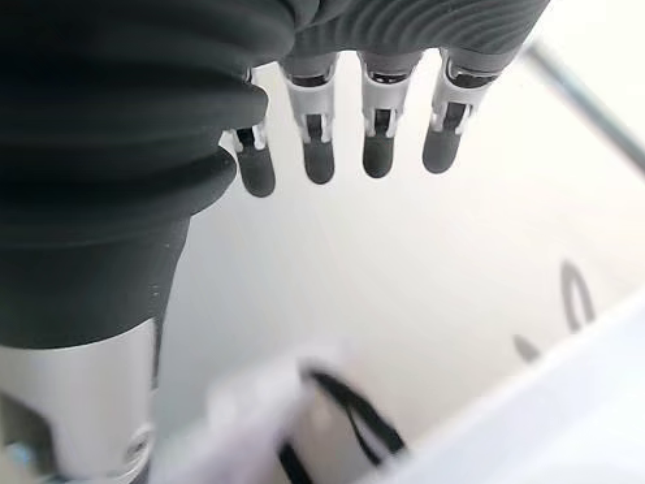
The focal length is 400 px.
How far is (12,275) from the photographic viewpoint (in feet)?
0.17

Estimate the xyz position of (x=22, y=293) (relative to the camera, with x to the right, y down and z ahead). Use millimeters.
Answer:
(-38, 6, 54)

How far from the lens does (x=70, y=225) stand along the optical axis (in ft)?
0.16

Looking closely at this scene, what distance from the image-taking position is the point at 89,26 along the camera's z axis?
0.134 ft

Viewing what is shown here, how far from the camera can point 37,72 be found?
0.137 feet

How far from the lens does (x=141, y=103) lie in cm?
4.6

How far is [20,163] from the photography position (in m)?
0.05

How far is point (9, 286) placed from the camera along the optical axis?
0.05m

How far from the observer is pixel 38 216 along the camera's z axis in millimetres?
48

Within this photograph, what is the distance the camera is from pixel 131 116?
46 millimetres
